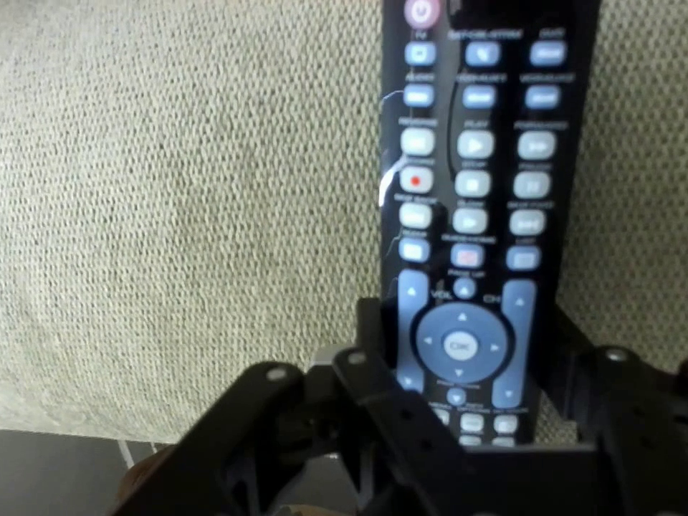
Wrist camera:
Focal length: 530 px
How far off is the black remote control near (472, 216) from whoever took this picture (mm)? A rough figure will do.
134
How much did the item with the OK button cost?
Can't tell from the photo.
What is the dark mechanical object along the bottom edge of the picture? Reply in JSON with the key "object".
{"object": "robot gripper"}
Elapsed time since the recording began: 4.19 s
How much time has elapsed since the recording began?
4.19 s have elapsed since the recording began.
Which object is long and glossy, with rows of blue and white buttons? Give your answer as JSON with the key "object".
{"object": "remote control"}
